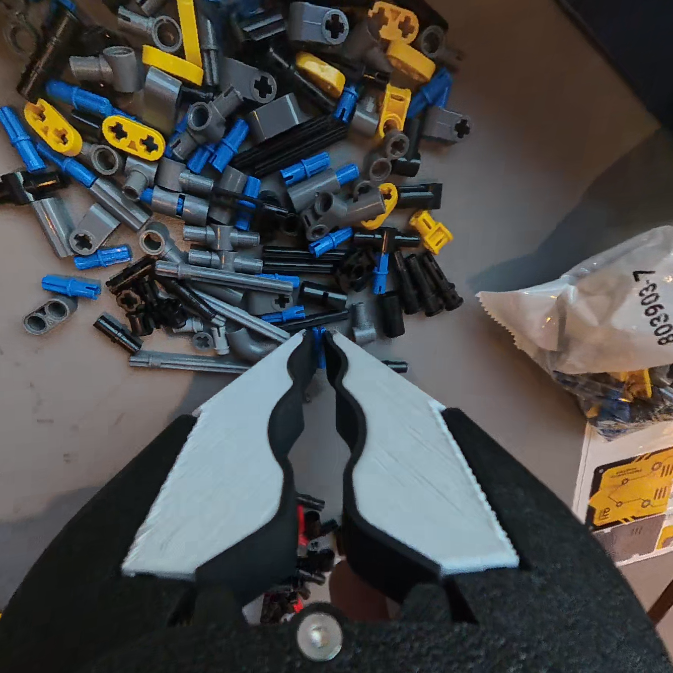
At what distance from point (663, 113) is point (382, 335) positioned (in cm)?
12.1

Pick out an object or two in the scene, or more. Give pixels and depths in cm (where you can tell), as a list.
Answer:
- small blue pin (321,356)
- plastic parts bag (656,312): 13.0 cm
- sticker sheet (671,479): 23.3 cm

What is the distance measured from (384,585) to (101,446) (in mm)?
130

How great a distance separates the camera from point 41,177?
11.6cm

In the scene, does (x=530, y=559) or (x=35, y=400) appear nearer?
(x=530, y=559)

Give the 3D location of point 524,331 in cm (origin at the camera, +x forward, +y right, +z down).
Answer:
(15.5, 7.0, 0.0)

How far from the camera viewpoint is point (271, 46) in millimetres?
120

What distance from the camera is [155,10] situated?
4.45 inches

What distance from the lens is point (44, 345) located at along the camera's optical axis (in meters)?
0.136

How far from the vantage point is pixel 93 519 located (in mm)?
66

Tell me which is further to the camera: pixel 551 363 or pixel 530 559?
pixel 551 363

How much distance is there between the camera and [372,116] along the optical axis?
129mm

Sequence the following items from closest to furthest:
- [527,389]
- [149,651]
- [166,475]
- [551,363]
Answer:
[149,651], [166,475], [551,363], [527,389]

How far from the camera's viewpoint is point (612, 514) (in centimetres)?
23.4

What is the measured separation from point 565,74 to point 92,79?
14.4 centimetres

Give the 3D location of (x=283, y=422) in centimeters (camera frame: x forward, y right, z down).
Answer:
(9.5, -1.3, 2.2)

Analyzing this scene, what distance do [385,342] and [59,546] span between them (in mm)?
126

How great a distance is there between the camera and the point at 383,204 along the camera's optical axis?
13.4 centimetres
